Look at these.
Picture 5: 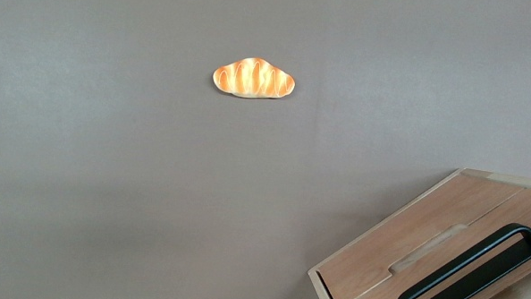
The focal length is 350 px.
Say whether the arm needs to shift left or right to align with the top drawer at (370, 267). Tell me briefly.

Right, as far as I can tell.

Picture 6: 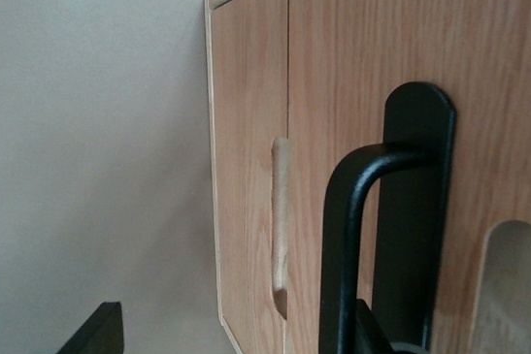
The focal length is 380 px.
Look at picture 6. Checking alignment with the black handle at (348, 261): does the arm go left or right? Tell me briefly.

Hmm, right.

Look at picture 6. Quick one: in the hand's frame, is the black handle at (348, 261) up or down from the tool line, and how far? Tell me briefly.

Moving 2.9 centimeters up aligns it.

